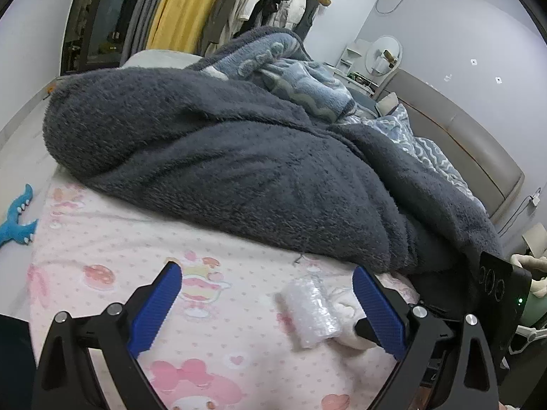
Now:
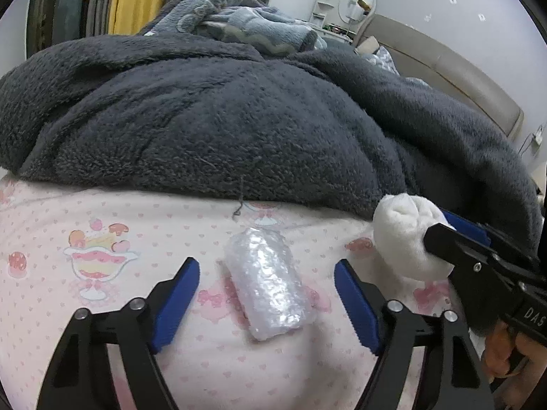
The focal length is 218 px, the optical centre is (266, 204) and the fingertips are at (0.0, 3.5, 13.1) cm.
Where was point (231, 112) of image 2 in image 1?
[308, 190]
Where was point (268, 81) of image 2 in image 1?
[329, 163]
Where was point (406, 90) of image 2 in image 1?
[421, 178]
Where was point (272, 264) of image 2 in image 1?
[319, 299]
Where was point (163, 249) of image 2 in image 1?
[248, 282]
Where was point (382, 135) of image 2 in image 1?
[397, 213]
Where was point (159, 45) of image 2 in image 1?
[242, 100]
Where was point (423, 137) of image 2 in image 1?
[427, 218]
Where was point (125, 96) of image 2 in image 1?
[228, 155]
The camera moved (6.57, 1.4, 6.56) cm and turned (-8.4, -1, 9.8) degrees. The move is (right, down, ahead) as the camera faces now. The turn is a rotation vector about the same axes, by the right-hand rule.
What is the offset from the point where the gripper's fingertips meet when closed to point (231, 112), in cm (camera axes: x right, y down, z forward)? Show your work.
In image 1: (308, 190)
Lens distortion: small
Without the rotation = (308, 190) rotated by (8.4, 1, -9.8) degrees = (307, 150)
Parallax in x = 307 - 231 = 76 px
Pixels from centre = 307 - 266 = 41 px
Depth = (focal length * move right - pixels from centre * move ahead) / parallax = (218 * 6.57 - 41 * 6.56) / 76 = (1432.26 - 268.96) / 76 = 1163.3 / 76 = 15.3 cm
Right of the camera: about -2.7 cm
Down from the camera: about -7.0 cm
From the fingertips = (right, down, depth) - fingertips = (-2.7, -7.0, 15.3) - (0.0, 3.5, 13.1) = (-2.7, -10.5, 2.2) cm
Between the fingers? no
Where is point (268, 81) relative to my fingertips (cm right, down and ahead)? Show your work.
In image 1: (329, 163)
Lens distortion: large, but it mostly cancels out here
Without the rotation = (329, 163) rotated by (8.4, 1, -9.8) degrees = (325, 117)
Parallax in x = 325 - 268 = 57 px
Pixels from centre = 325 - 266 = 59 px
Depth = (focal length * move right - pixels from centre * move ahead) / parallax = (218 * 6.57 - 59 * 6.56) / 57 = (1432.26 - 387.04) / 57 = 1045.22 / 57 = 18.3 cm
Right of the camera: about 0.2 cm
Down from the camera: about -11.7 cm
From the fingertips = (right, down, depth) - fingertips = (0.2, -11.7, 18.3) - (0.0, 3.5, 13.1) = (0.2, -15.2, 5.2) cm
Between the fingers? no
